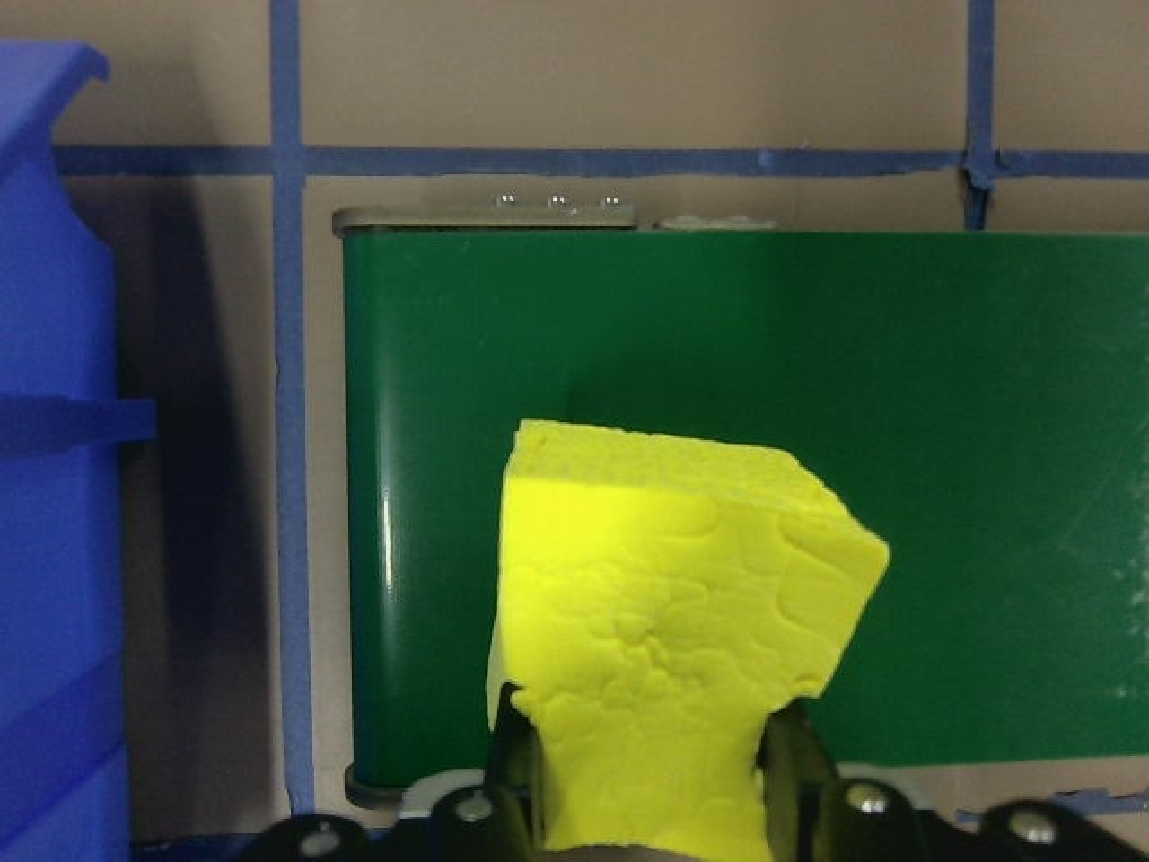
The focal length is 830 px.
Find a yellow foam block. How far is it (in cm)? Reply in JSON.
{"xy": [688, 582], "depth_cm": 13.3}
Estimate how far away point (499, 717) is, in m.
0.140
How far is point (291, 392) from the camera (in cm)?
28.6
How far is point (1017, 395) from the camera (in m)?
0.230
